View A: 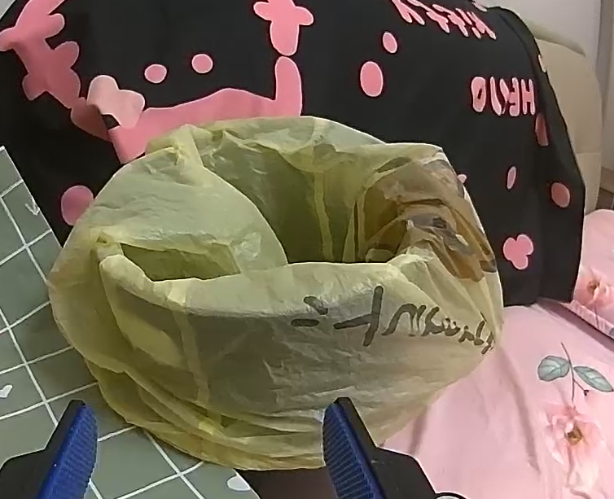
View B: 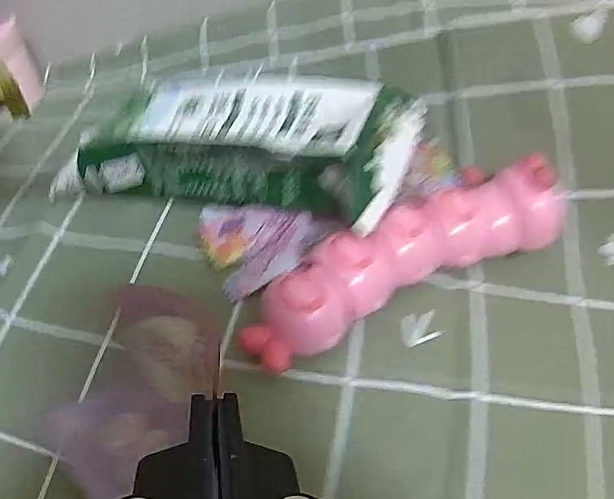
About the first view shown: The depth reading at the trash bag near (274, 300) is 22.6 cm.
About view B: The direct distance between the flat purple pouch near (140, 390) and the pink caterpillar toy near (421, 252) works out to 11.3 cm.
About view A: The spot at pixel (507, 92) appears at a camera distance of 80.2 cm.
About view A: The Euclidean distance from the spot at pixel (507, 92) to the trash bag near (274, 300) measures 74.6 cm.
